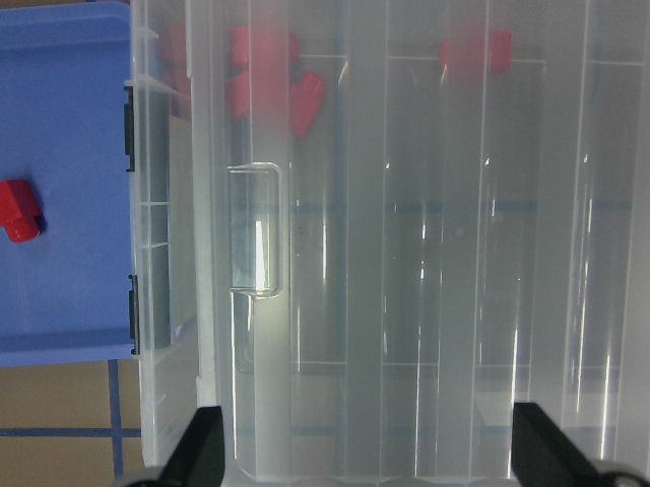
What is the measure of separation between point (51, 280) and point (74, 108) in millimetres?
172

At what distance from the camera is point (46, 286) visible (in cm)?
47.4

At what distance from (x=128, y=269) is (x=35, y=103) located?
0.181 m

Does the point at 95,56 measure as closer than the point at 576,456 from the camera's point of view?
No

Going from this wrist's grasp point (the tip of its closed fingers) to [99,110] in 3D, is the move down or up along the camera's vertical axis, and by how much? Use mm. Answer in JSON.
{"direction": "up", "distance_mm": 188}

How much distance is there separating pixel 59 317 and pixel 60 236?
0.270 ft

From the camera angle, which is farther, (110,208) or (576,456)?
(110,208)

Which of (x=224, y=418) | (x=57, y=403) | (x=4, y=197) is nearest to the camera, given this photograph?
(x=224, y=418)

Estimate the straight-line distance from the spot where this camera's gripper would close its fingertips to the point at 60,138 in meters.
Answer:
0.433

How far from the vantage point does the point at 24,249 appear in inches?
18.46

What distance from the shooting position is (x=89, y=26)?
16.83 inches

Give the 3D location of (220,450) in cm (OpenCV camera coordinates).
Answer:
(-3.2, 6.1, 14.0)

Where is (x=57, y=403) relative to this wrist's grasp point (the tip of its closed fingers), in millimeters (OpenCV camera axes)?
(-296, 108, 332)

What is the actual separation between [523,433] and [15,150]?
19.86 inches

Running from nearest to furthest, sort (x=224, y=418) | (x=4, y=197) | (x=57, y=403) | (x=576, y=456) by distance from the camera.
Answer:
(x=576, y=456), (x=224, y=418), (x=4, y=197), (x=57, y=403)

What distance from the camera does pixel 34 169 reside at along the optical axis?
18.09 inches

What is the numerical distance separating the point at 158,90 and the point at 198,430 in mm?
232

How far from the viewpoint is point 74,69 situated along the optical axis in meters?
0.448

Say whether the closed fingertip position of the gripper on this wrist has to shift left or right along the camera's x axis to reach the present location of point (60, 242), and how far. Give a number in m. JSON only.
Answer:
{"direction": "left", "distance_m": 0.278}

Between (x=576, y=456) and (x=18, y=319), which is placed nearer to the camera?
(x=576, y=456)

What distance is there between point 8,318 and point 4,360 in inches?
1.70

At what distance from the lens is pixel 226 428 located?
0.356m

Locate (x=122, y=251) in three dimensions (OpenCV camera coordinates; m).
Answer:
(-0.204, 0.006, 0.469)

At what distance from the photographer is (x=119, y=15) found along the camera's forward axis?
1.377 feet

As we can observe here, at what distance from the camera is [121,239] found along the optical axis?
468 millimetres

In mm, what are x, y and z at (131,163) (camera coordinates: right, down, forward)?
(-122, -51, 292)

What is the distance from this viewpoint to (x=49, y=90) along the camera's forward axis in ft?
1.477
